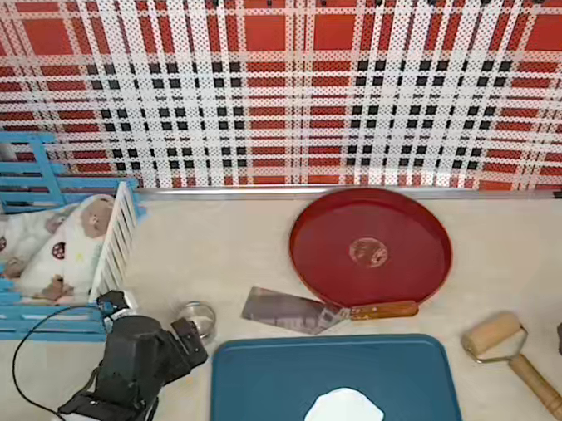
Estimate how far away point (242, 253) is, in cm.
113.7
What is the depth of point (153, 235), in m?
1.169
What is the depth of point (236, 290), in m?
1.086
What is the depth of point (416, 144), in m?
1.225
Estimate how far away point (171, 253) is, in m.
1.140
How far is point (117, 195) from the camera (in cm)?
110.2
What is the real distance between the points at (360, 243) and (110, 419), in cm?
62.9
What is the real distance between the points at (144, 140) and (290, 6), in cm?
40.8
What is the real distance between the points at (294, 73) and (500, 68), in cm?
36.3
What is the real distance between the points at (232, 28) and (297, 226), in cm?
37.6
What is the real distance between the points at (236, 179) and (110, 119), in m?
0.279
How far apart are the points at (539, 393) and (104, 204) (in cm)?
79.4
